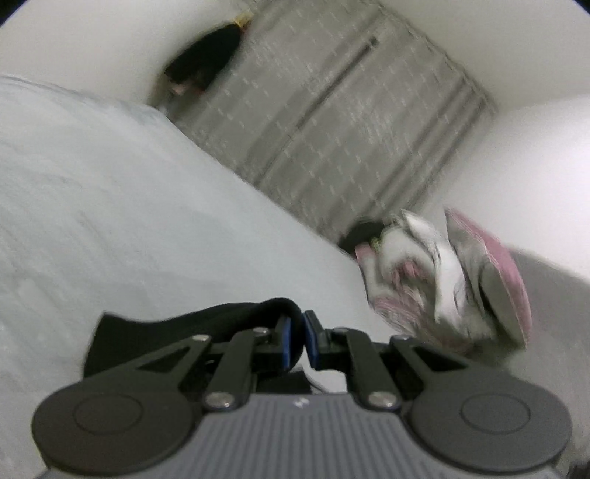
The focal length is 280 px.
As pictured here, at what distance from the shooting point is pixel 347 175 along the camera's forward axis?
91.92 inches

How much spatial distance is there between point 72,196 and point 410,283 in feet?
3.361

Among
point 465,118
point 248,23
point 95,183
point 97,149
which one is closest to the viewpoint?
point 95,183

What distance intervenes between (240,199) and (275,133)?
1.486 metres

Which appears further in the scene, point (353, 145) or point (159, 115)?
point (353, 145)

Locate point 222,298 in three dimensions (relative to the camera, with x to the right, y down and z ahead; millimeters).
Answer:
(-123, 68, 408)

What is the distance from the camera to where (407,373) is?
2.97 inches

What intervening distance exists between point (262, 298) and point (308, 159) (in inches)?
79.32

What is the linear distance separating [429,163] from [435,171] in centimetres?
10.2

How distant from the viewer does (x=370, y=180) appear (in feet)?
7.696

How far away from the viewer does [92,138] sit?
0.507 m

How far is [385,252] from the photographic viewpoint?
3.608 feet

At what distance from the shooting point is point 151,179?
583mm

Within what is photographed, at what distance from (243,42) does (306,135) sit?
1149 millimetres

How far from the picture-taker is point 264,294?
514 mm

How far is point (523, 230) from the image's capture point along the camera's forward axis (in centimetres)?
124.9

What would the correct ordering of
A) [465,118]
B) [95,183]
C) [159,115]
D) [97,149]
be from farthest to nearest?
[465,118] → [159,115] → [97,149] → [95,183]

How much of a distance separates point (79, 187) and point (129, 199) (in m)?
0.114

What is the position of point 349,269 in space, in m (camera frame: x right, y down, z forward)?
(0.216, 0.068, 1.252)

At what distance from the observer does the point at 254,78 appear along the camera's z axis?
2071 mm

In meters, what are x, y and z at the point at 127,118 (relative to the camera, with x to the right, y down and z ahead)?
(-0.744, -0.581, 0.889)

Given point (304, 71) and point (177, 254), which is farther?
point (304, 71)

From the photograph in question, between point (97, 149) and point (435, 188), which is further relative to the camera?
point (435, 188)
